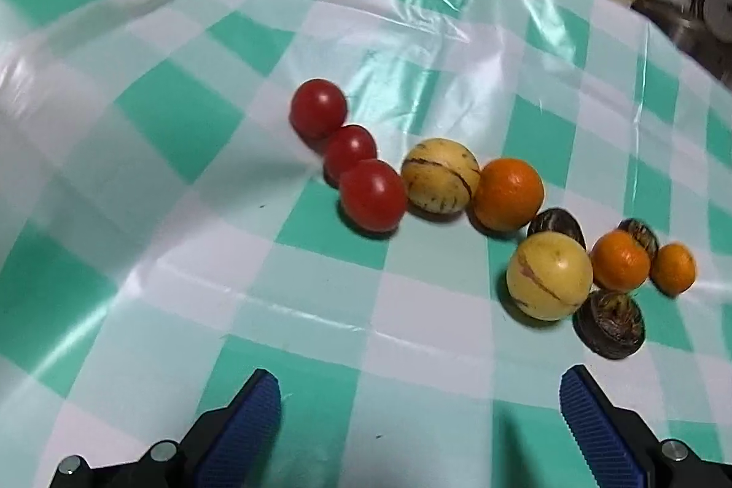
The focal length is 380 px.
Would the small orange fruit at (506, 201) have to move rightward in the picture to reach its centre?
No
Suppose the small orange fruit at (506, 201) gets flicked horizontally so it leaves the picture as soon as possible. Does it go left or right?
Right
